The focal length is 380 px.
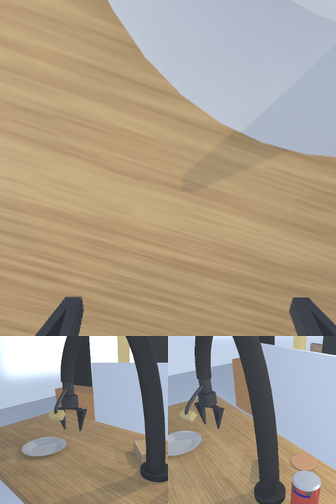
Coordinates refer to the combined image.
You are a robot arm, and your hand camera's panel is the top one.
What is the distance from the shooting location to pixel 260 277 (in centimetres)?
17.3

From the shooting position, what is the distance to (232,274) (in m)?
0.172

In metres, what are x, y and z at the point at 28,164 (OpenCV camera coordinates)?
(-0.053, -0.001, 0.144)

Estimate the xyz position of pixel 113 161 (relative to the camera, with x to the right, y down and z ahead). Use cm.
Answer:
(-2.1, -0.2, 14.4)

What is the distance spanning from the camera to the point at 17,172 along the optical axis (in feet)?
0.479

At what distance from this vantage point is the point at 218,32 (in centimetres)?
11.3

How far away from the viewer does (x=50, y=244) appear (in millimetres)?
162

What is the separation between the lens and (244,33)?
11.4cm

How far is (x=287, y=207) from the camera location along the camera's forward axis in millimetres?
155

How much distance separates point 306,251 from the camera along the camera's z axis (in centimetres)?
16.6

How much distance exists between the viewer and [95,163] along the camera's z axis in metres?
0.145
